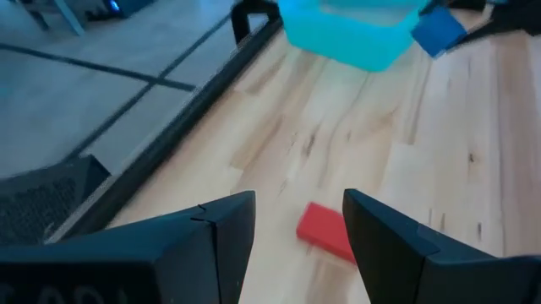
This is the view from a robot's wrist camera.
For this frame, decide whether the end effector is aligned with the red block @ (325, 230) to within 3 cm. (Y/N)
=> N
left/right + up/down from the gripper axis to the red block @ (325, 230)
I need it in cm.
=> right by 3.2 cm / down by 7.7 cm
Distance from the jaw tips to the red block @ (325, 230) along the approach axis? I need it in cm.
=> ~9.1 cm
